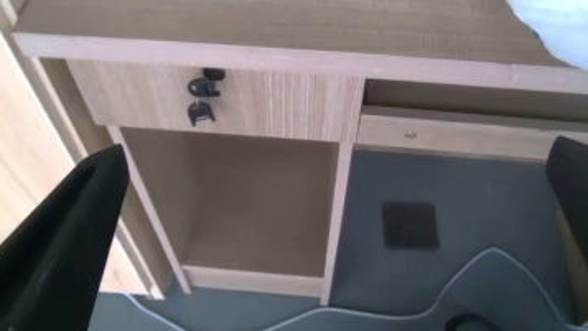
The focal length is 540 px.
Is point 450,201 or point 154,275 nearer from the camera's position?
point 154,275

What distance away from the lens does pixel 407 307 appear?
1.092 meters

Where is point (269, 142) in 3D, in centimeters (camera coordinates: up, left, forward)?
(4.6, 5.3, 117.0)

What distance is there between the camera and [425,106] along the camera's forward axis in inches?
23.07

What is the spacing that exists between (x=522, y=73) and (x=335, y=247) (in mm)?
456

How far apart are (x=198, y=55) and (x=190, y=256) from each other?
595mm

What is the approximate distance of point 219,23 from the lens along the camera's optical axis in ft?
1.632

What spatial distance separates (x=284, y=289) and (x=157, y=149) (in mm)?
417

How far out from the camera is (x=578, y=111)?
1.883ft

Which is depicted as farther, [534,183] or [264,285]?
[534,183]

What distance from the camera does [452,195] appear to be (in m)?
1.245

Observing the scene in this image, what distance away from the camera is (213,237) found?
3.389ft

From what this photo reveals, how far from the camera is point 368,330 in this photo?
106.4 cm

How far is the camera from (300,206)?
3.536ft

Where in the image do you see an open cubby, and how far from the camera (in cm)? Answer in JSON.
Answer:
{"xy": [236, 206], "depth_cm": 107.4}

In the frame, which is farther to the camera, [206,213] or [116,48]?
[206,213]

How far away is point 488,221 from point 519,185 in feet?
0.438

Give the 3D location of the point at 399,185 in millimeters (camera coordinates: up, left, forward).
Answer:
(-49, -242, 1262)
